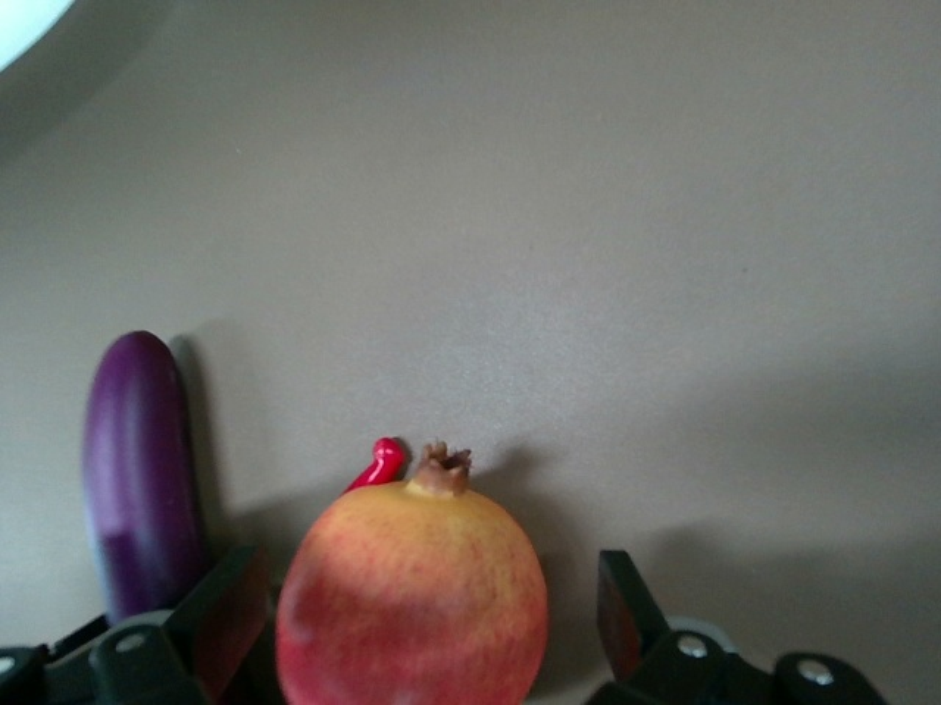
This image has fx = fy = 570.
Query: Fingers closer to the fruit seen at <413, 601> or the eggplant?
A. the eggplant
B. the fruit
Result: B
